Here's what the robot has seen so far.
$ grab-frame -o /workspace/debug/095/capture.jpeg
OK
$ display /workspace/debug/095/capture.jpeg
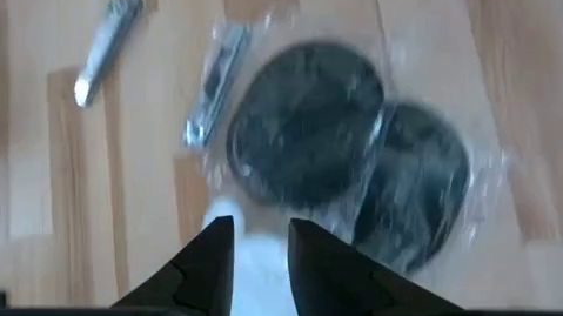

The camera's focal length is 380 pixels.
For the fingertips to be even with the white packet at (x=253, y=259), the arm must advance 64 millimeters.
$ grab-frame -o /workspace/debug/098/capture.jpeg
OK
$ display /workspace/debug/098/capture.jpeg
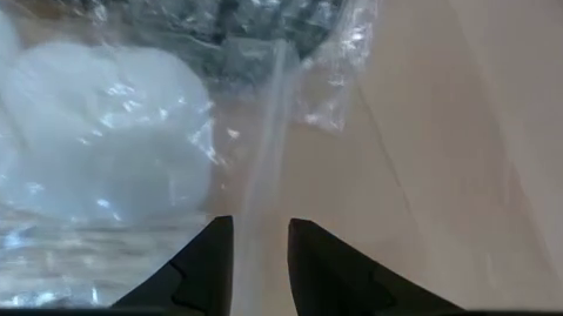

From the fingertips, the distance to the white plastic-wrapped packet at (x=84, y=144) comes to 54 millimeters.
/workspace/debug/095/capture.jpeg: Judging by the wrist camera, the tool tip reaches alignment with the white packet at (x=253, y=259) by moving down.
